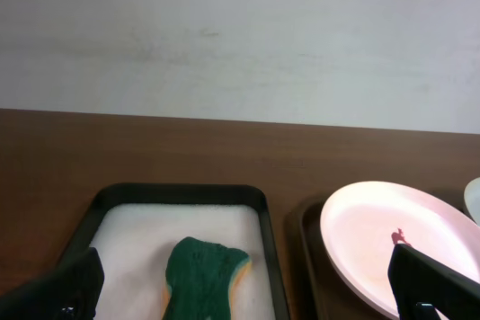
end effector lateral offset to the foamy small tray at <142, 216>:
Left by 12 cm.
fingertip move to the sponge:
Left by 3 cm, down by 12 cm and forward by 12 cm.
TCP to the foamy small tray along tool axis:
20 cm.
axial distance tip to the plate at <379, 215>:
22 cm.
the plate at <379, 215> L-R distance from jaws:
Right by 16 cm.
